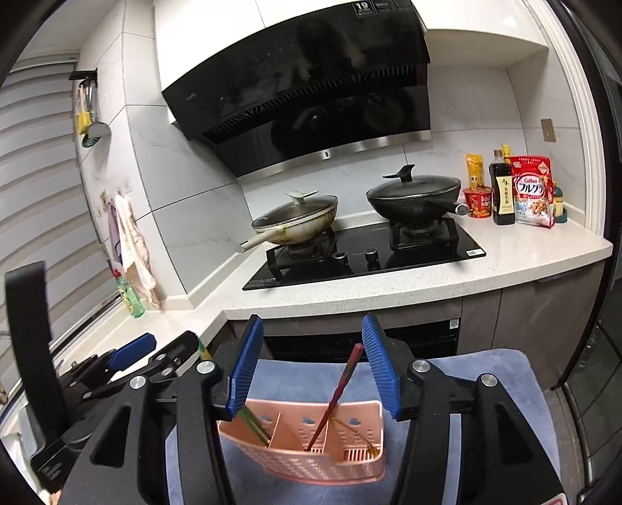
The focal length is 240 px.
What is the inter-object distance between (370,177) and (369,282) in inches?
22.49

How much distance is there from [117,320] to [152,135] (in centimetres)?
77.4

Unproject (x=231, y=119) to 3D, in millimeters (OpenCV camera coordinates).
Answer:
(-298, -517, 735)

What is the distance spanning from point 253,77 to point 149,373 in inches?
31.73

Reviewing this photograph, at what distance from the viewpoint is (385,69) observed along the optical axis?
0.539 m

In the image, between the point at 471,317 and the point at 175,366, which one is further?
the point at 471,317

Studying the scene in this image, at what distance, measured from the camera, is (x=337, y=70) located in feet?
1.812

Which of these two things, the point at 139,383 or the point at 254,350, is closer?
the point at 139,383

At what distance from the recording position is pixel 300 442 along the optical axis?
266 millimetres

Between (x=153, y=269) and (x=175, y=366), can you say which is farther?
(x=153, y=269)

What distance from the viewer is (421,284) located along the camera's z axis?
0.528m

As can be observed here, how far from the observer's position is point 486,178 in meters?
0.834

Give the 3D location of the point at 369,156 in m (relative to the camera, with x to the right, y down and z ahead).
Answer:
(0.245, -0.451, 0.946)

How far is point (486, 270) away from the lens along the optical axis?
0.481 m

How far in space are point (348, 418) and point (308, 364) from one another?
24.8 cm

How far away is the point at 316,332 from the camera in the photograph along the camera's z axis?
651 millimetres

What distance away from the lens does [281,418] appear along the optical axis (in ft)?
0.845

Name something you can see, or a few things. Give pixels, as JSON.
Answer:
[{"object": "dark red chopstick", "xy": [338, 392]}]
